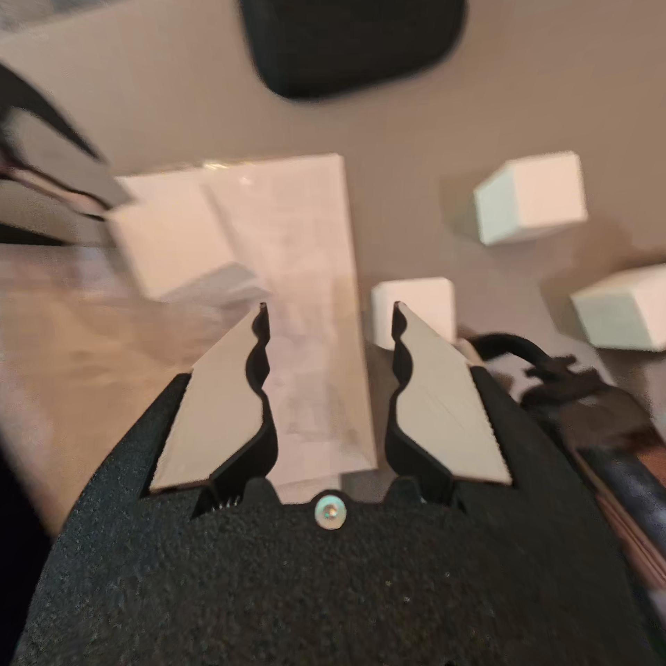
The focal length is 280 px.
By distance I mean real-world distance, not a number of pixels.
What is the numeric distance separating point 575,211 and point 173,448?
280 mm

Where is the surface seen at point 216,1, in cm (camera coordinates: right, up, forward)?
(-10.0, 28.2, 23.8)

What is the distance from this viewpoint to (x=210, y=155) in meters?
0.240

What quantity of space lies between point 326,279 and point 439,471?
0.660ft

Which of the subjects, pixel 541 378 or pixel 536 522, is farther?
pixel 541 378

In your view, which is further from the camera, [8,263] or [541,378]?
[8,263]

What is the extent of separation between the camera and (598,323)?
9.43 inches

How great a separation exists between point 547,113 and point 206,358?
34.7cm

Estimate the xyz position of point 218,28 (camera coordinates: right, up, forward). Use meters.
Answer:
(-0.098, 0.260, 0.238)

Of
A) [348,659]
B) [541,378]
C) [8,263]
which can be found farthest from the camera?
[8,263]

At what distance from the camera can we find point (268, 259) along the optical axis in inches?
9.57

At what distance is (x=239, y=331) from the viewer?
111 mm

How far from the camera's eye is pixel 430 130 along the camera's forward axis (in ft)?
0.811

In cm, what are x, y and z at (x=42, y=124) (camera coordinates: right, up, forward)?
(-16.3, 11.7, 15.6)

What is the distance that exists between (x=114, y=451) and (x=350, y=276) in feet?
0.683

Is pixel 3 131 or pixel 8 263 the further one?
pixel 8 263

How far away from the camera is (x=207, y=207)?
0.145 meters

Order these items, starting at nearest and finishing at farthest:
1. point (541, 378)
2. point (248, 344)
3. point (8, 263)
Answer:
1. point (248, 344)
2. point (541, 378)
3. point (8, 263)

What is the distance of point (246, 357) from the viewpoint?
0.314 feet

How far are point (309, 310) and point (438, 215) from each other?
0.143 meters

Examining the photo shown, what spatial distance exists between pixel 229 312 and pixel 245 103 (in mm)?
181

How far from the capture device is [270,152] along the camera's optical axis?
242mm

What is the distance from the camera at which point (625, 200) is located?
254 millimetres
